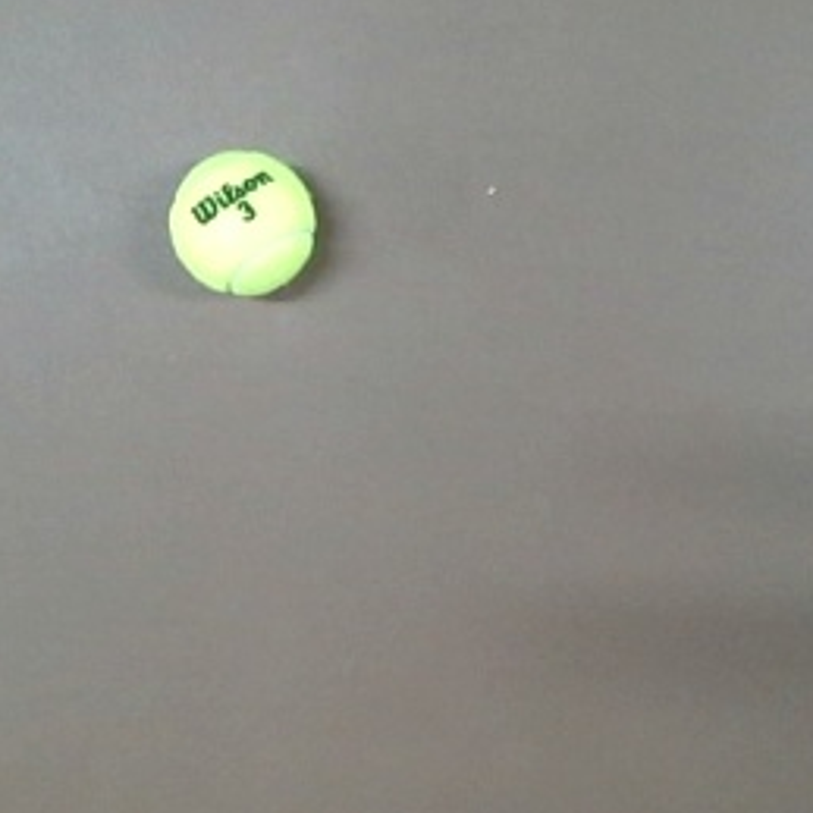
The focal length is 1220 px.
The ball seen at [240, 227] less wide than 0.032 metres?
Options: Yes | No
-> No
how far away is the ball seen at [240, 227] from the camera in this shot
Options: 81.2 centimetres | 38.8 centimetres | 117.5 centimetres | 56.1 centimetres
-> 56.1 centimetres
